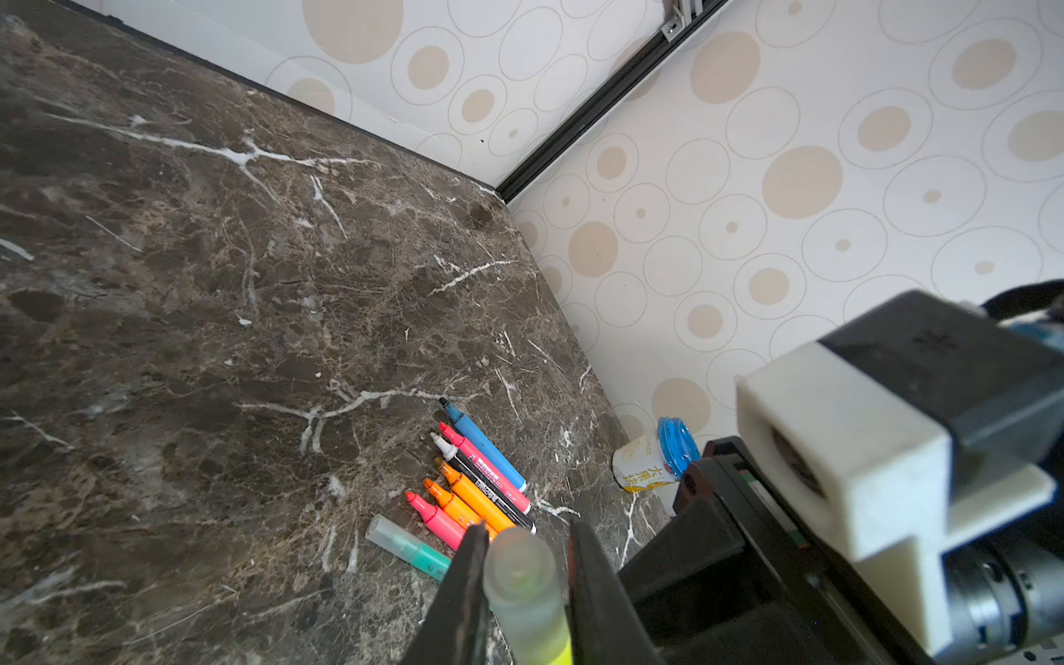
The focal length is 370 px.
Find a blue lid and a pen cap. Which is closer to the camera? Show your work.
Blue lid: at (678, 444), depth ≈ 53.2 cm
Pen cap: at (385, 534), depth ≈ 24.8 cm
Comparison: 24.8 < 53.2
Closer: pen cap
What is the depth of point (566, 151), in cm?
76.7
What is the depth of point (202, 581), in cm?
18.1
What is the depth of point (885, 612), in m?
0.107
